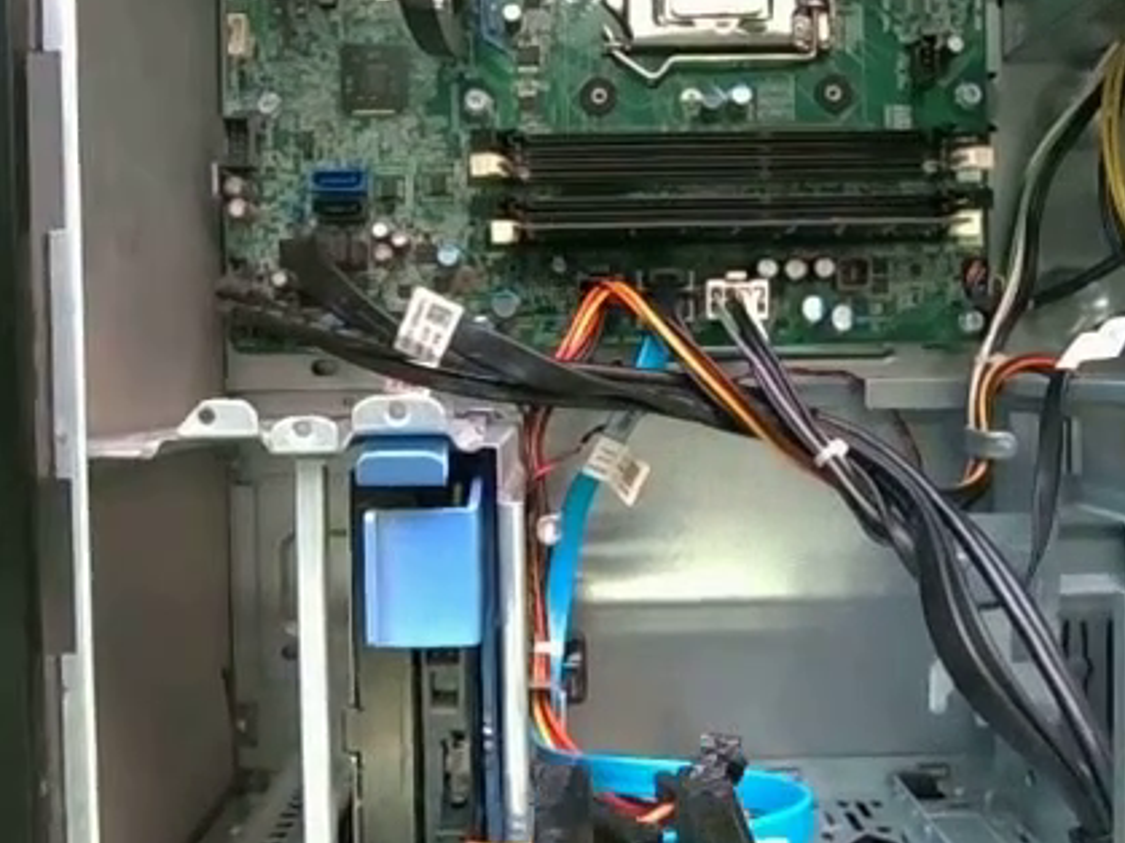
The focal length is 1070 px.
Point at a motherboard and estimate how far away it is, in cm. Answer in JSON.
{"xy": [592, 4], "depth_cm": 34.0}
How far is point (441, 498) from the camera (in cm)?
20.9
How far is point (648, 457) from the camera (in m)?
0.361
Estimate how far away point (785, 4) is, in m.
0.335
